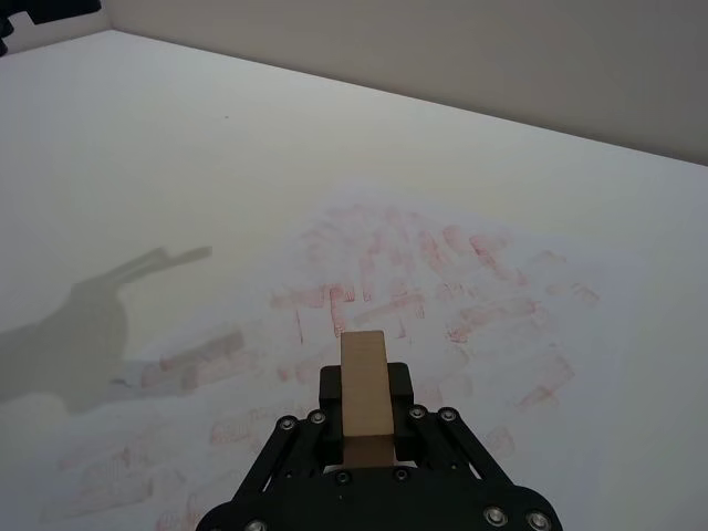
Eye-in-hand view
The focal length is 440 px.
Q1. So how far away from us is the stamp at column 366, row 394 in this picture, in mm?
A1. Roughly 157 mm

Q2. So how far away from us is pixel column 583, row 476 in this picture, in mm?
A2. Roughly 175 mm

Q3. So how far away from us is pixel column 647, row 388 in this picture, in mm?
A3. Roughly 202 mm

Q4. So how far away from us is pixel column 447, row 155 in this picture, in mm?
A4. Roughly 361 mm

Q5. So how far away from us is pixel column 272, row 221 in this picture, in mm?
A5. Roughly 304 mm

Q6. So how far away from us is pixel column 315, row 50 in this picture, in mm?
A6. Roughly 496 mm

